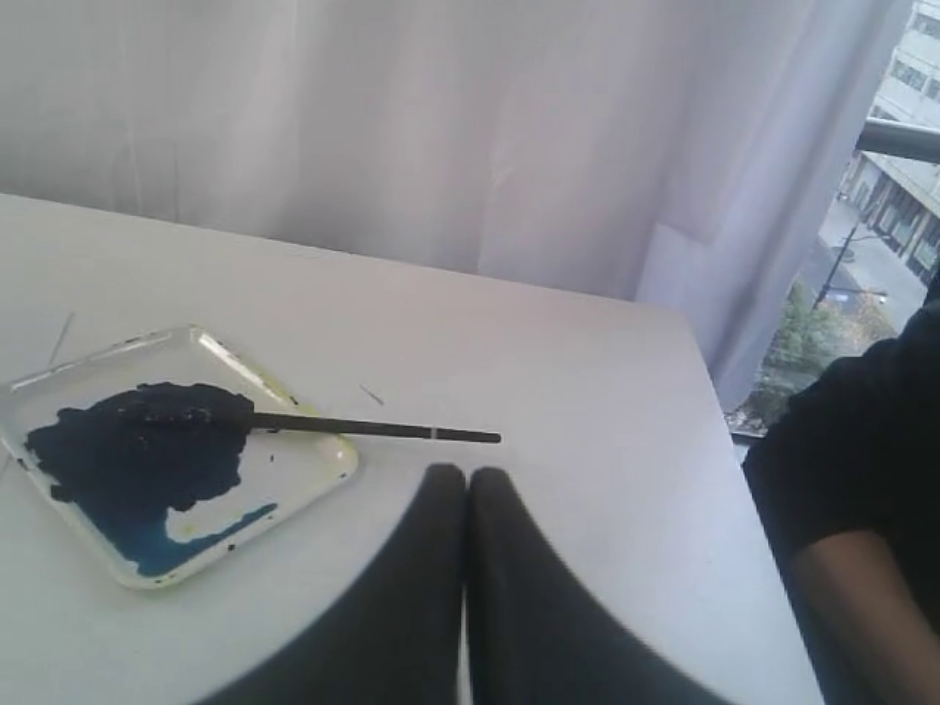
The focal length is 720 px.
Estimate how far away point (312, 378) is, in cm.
69.5
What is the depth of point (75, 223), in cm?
87.6
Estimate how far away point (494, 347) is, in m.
0.789
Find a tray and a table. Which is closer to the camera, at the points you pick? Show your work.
Tray: at (309, 461), depth: about 60.0 cm
Table: at (589, 441), depth: about 67.9 cm
Comparison: 60.0 < 67.9
Closer: tray
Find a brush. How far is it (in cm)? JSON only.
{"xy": [354, 426], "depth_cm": 63.5}
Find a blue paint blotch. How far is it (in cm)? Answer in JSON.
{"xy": [125, 456], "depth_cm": 57.3}
